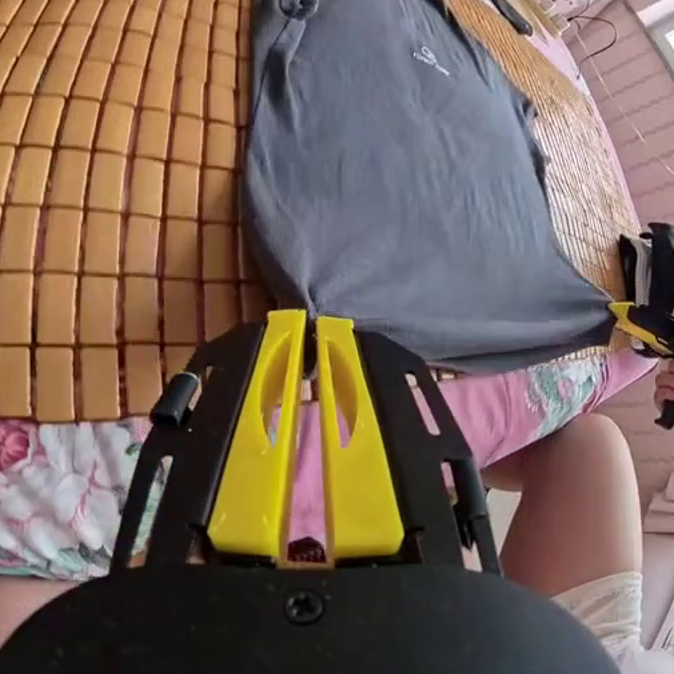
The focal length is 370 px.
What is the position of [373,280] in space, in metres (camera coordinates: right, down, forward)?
(0.027, -0.042, 0.278)

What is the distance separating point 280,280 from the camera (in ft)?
0.735

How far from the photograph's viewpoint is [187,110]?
214 mm

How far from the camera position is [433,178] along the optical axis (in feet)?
1.130

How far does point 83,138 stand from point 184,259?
10.1 centimetres

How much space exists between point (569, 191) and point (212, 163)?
64.5 centimetres

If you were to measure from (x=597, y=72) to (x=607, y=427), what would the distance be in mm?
1879

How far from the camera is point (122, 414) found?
17.7 centimetres

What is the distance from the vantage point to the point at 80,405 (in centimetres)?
16.3

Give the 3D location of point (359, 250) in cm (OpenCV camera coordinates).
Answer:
(1.7, -6.5, 27.6)

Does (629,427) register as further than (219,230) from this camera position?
Yes

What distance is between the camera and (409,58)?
36.5 cm

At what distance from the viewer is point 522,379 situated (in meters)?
0.388

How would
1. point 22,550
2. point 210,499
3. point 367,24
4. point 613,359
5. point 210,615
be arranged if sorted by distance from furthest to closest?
point 613,359 → point 367,24 → point 22,550 → point 210,499 → point 210,615

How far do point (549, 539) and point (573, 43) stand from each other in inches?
87.65

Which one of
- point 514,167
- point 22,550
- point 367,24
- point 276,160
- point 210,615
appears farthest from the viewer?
point 514,167

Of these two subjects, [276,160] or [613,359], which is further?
[613,359]

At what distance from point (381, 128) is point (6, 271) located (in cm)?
31.6

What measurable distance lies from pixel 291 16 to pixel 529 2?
1.330 m

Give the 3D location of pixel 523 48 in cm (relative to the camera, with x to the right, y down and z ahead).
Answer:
(46.2, -68.2, 67.0)

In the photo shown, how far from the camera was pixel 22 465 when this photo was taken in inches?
5.58

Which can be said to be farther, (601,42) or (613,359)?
(601,42)

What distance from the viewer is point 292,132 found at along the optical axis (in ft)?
0.839
